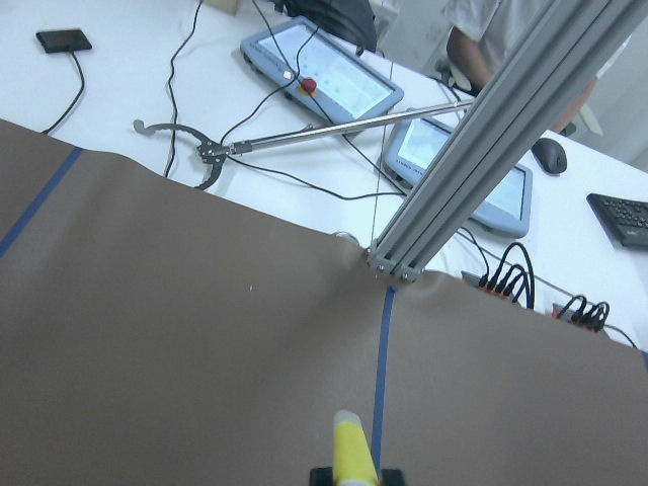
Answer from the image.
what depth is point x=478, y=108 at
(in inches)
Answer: The camera is 16.6 inches from point x=478, y=108.
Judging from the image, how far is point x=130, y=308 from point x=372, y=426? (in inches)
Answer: approx 10.4 inches
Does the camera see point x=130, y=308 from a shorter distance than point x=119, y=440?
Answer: no
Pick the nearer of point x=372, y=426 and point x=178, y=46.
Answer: Point x=372, y=426 sits closer.
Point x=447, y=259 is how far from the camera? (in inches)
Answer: The depth is 31.7 inches.
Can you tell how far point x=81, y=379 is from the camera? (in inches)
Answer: 15.9 inches, roughly.
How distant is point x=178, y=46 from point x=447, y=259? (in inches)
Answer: Looks like 25.4 inches.
